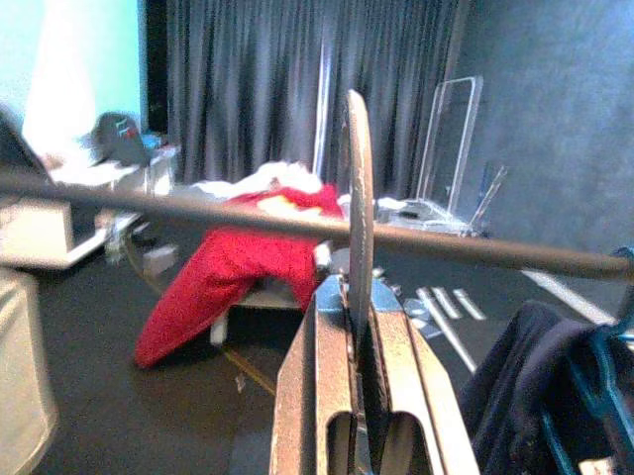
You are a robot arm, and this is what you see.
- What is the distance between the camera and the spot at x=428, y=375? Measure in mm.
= 72
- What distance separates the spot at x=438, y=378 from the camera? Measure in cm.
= 7.2
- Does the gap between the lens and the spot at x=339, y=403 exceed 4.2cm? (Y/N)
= Y.
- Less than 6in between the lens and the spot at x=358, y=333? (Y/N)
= Y.
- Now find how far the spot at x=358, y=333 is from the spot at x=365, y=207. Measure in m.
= 0.025
